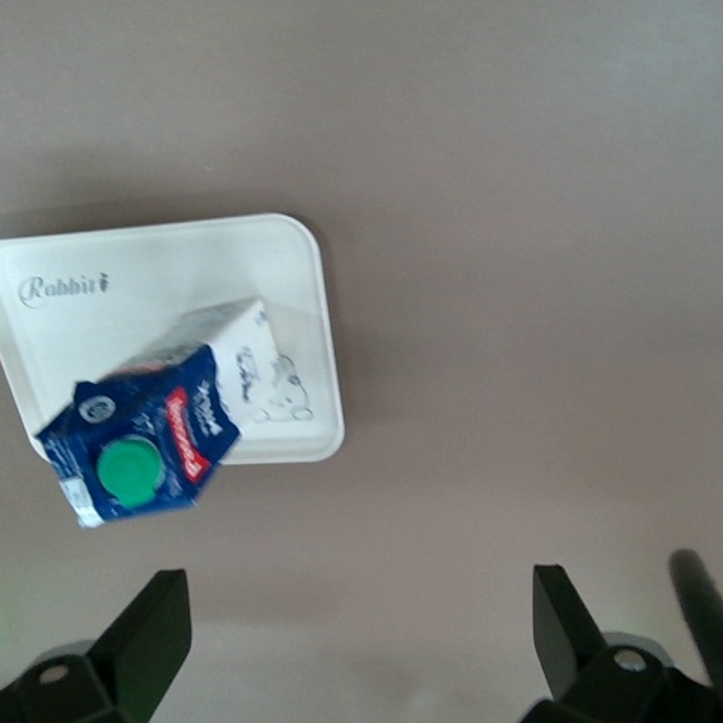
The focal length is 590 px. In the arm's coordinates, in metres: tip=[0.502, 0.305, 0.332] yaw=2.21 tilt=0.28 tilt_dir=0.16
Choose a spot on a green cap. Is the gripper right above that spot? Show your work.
Green cap: pixel (130, 467)
Where the gripper would land: (434, 293)
Error right in the image ≈ -0.152 m
Error up in the image ≈ -0.049 m
Image right, in the arm's axes = (cos(yaw), sin(yaw)) = (cos(2.21), sin(2.21)) = (-0.597, 0.803)
Image up, in the arm's axes = (-sin(yaw), cos(yaw)) = (-0.803, -0.597)
Move = error right × image right + error up × image up = -0.152 × (-0.597, 0.803) + (-0.049) × (-0.803, -0.597) = (0.130, -0.093) m
New position = tip + move = (0.502, 0.305) + (0.130, -0.093) = (0.632, 0.212) m
Distance to move = √(0.130² + (-0.093)²) = 0.160 m
Lined up (within 0.02 m)? 0.160 ≥ 0.02, so no
